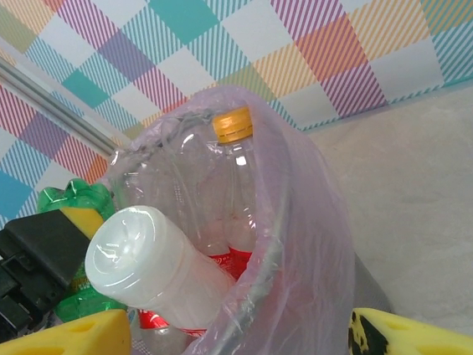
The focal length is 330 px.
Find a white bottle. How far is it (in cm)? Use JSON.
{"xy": [157, 268], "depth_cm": 17.1}
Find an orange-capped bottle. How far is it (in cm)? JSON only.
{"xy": [233, 126], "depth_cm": 22.5}
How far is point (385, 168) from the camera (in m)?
0.489
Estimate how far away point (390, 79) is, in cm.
53.8
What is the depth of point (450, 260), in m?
0.369
